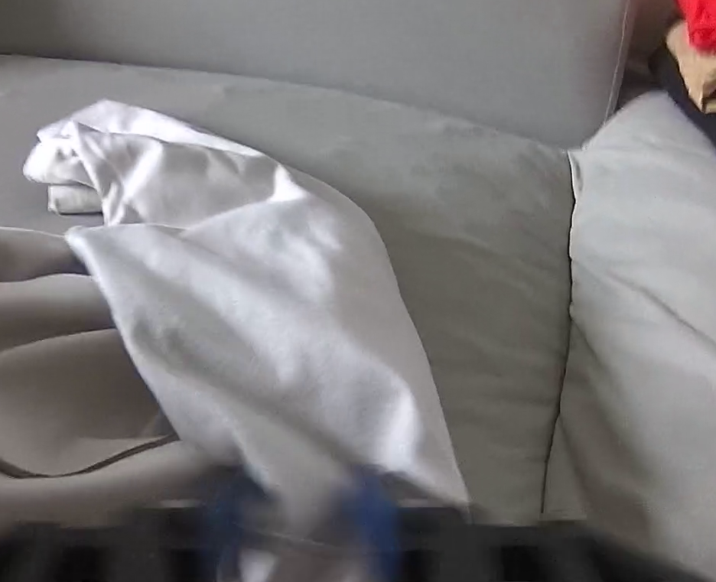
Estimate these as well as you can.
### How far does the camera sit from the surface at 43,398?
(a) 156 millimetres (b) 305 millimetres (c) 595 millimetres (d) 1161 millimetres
(a)

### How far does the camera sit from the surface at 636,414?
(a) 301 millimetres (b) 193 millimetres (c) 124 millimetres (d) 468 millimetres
(b)

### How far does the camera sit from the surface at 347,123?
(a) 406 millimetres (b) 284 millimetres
(a)

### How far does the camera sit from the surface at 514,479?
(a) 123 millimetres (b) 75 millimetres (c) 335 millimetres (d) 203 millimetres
(d)

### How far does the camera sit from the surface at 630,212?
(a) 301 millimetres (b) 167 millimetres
(a)

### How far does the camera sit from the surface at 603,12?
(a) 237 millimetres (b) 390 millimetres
(b)

